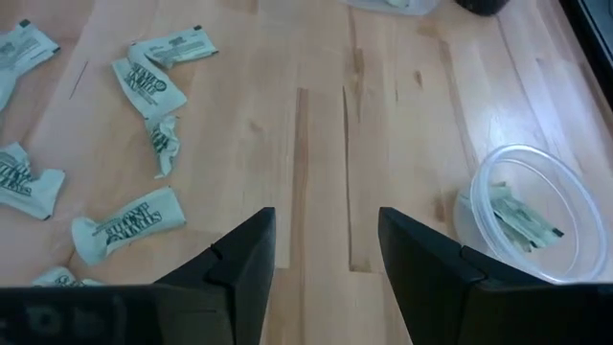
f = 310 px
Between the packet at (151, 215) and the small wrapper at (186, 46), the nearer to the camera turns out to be the packet.
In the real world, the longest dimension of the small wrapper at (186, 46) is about 5.4 cm.
